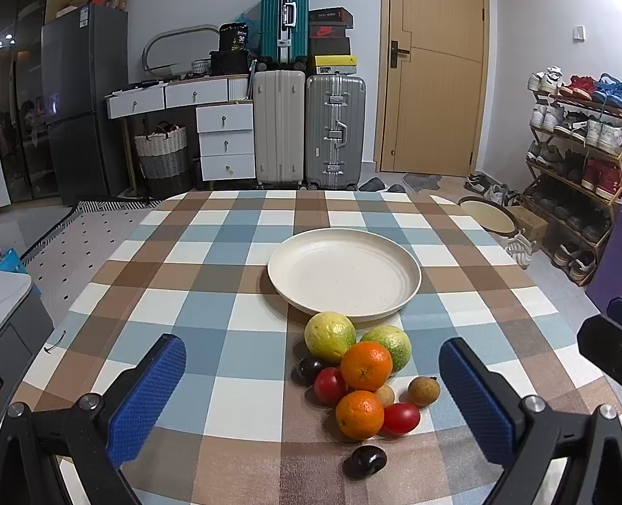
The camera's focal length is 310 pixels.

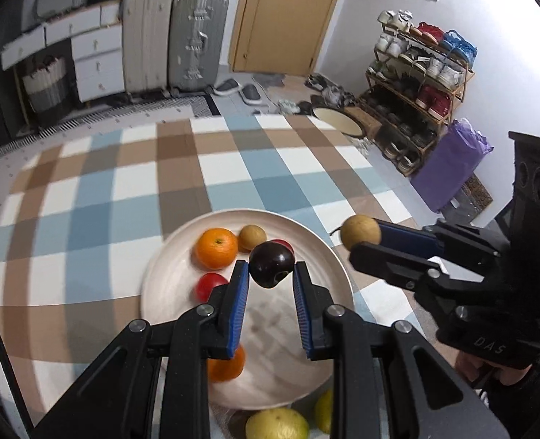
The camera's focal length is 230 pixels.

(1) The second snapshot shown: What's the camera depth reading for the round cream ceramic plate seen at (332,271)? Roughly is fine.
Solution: 0.23 metres.
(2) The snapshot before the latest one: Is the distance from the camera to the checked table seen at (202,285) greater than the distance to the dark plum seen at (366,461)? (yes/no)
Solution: Yes.
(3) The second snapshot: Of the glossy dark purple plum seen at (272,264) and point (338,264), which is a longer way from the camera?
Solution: Point (338,264).
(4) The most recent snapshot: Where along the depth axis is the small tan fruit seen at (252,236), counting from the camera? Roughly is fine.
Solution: 0.23 metres.
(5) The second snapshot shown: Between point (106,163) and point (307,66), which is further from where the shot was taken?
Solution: Point (307,66).
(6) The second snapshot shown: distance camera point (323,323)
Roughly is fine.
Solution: 0.08 metres.
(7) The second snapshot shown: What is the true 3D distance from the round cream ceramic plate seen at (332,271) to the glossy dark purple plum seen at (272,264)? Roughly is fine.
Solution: 0.13 metres.
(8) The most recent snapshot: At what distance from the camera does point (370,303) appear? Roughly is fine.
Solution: 0.24 metres.
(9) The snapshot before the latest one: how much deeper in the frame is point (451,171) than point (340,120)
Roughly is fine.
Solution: 0.78 metres.
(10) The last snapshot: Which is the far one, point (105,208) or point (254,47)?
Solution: Point (254,47).
